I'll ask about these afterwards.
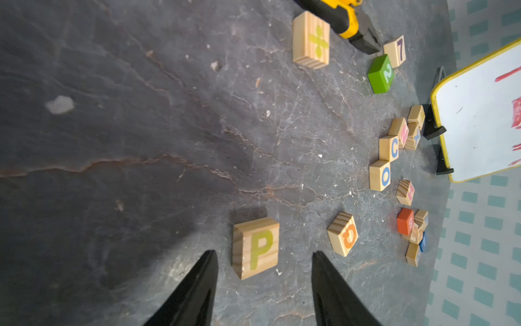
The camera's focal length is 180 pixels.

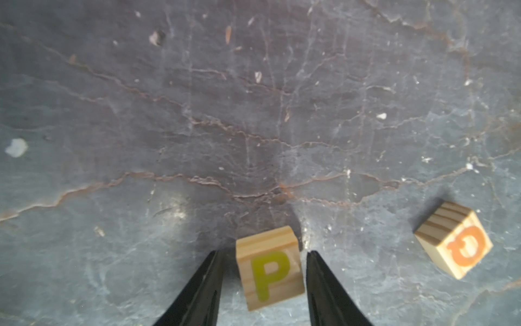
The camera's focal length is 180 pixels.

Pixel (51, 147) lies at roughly 0.08 metres from the camera.
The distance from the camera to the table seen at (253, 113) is 0.09 metres.
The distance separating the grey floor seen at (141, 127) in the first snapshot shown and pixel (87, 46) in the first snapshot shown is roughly 0.04 metres.
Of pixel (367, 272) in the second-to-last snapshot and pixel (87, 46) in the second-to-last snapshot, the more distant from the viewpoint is pixel (367, 272) in the second-to-last snapshot.
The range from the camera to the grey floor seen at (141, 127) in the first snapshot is 0.09 metres.
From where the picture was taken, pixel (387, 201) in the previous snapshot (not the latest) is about 0.28 metres away.
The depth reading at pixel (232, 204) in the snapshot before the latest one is 0.12 metres.
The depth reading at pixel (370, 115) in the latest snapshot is 0.10 metres.
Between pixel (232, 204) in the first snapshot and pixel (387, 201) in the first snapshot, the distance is 0.26 metres.
